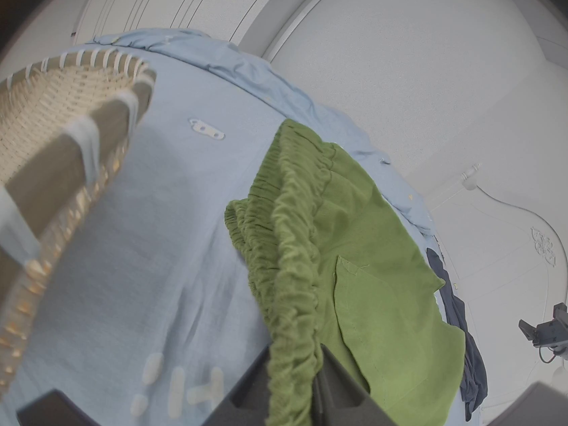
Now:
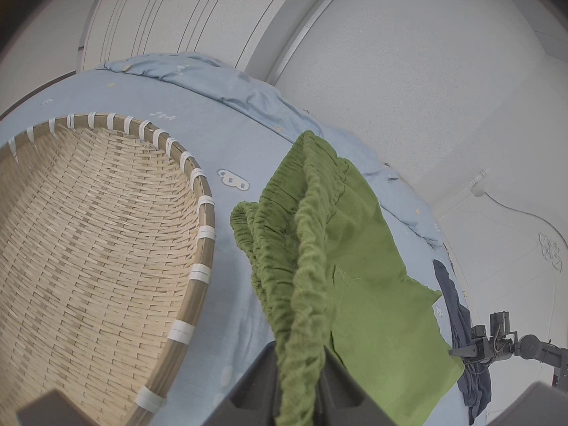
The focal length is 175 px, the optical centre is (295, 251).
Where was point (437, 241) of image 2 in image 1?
[430, 230]
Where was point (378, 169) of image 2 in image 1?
[371, 150]
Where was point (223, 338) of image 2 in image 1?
[154, 308]
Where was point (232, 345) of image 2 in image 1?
[167, 321]
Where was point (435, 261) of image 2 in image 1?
[428, 250]
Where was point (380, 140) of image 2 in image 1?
[372, 131]
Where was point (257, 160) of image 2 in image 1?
[238, 117]
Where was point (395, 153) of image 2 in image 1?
[386, 144]
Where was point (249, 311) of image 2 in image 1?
[199, 272]
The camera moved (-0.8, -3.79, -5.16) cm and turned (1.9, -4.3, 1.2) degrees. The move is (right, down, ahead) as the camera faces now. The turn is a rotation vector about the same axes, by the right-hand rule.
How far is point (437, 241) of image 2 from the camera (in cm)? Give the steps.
In image 1: (430, 230)
Lens distortion: too large to triangulate
Depth ≈ 67.1 cm
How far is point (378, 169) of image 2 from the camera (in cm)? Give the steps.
In image 1: (371, 150)
Lens distortion: too large to triangulate
Depth ≈ 56.6 cm
